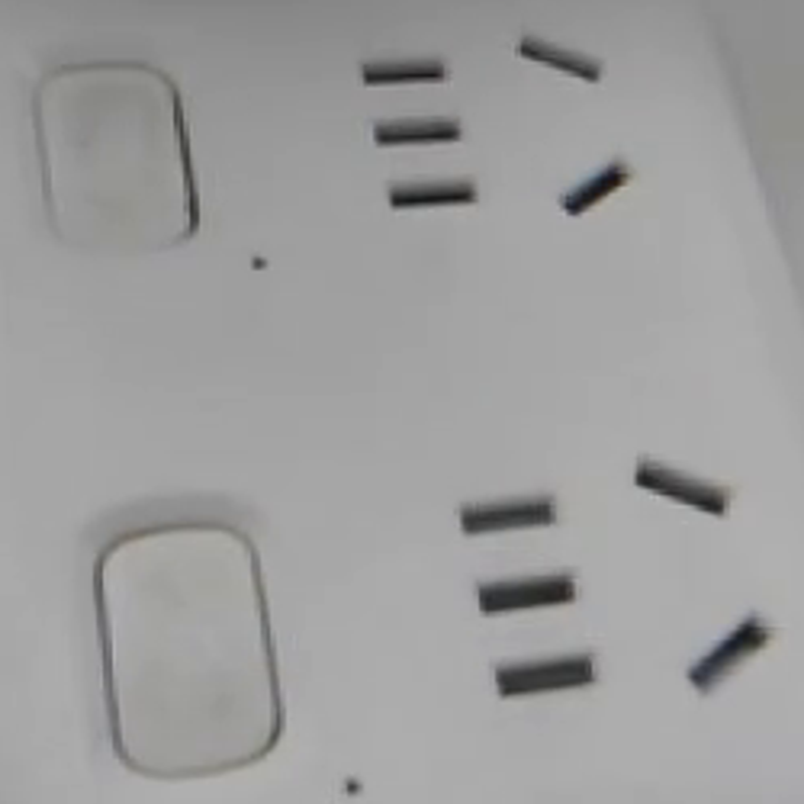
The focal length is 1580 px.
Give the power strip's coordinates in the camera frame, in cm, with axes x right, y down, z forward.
[0.0, 1.9, 11.0]

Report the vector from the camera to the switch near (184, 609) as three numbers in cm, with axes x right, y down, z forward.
[-1.8, 1.1, 11.1]

